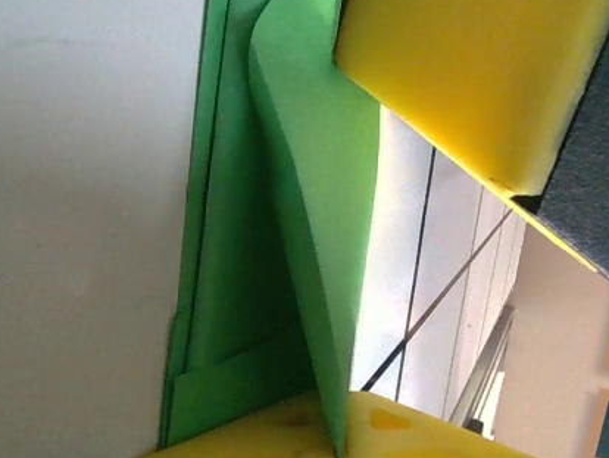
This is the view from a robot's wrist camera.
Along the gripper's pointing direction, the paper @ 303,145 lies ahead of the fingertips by 1 centimetre.
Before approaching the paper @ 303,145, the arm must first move 1 centimetre left and 4 centimetres up.
